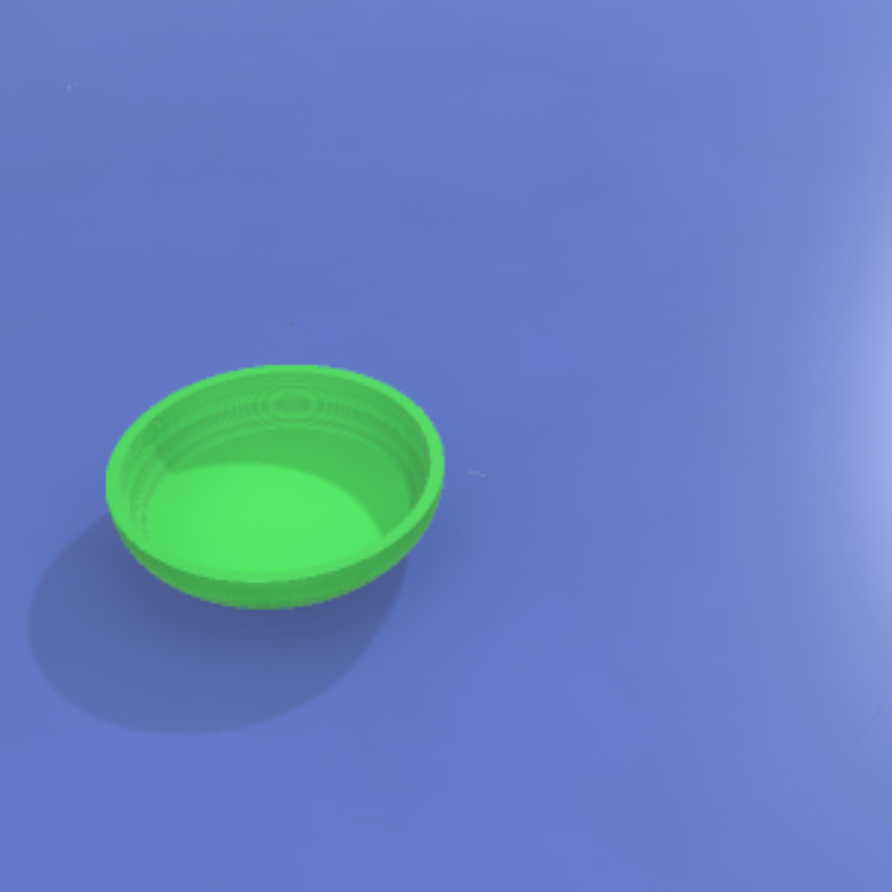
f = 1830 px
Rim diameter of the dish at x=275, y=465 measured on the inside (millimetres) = 101
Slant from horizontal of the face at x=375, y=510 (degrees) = 0
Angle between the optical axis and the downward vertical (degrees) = 51
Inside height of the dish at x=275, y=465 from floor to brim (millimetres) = 19
